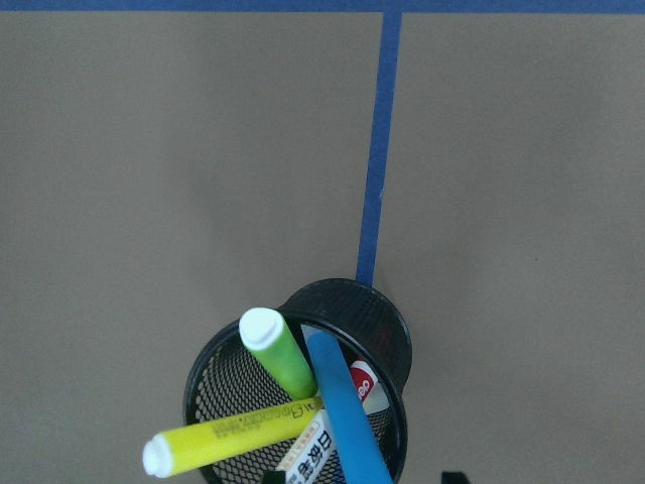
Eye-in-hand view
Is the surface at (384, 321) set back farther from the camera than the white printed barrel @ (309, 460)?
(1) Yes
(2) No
1
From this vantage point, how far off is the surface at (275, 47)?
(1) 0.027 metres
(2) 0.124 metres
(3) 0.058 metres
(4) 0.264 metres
4
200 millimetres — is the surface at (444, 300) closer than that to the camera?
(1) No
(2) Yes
1
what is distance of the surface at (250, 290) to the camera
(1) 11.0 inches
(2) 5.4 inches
1
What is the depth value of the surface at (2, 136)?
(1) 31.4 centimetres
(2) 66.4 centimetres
1
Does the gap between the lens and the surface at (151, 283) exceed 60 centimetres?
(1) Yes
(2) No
2
